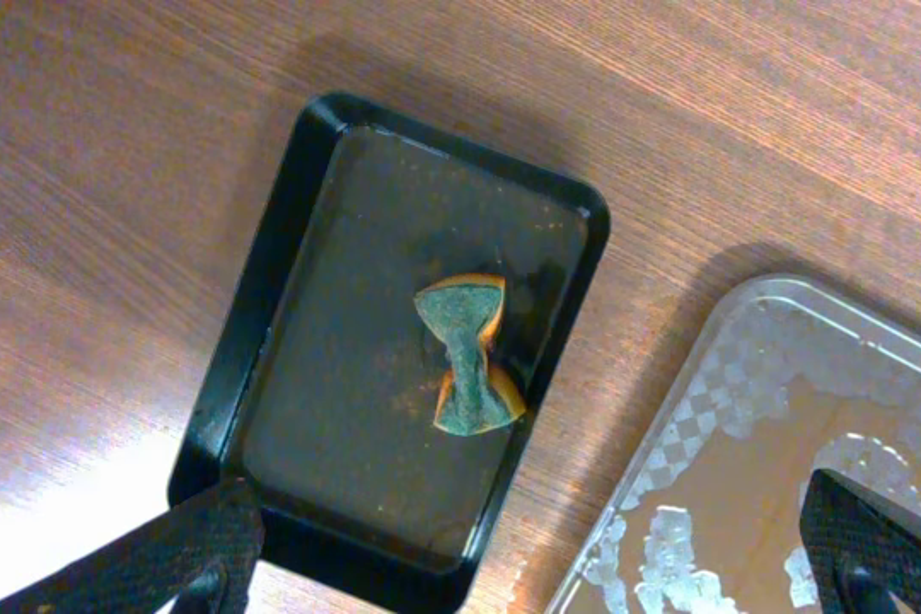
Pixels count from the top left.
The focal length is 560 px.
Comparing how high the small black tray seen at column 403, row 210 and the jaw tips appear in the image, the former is higher.
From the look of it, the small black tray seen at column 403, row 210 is 0.350 m from the camera.
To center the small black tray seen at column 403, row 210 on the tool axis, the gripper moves 0.084 m left and 0.027 m down.
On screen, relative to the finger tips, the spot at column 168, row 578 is lower.
